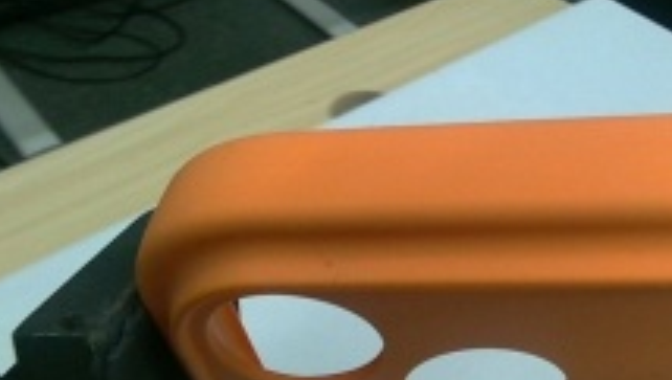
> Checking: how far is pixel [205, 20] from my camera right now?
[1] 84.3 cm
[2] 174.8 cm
[2] 174.8 cm
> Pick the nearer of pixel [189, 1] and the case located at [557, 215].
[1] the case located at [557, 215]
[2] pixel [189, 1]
[1] the case located at [557, 215]
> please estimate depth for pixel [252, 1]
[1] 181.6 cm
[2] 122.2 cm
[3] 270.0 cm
[1] 181.6 cm
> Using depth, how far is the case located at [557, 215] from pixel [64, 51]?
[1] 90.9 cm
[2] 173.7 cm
[2] 173.7 cm
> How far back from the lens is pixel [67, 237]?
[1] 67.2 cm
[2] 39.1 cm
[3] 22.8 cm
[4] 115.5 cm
[2] 39.1 cm
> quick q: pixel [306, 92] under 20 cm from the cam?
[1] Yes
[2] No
[2] No
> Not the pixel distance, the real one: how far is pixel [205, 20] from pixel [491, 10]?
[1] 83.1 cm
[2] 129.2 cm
[2] 129.2 cm
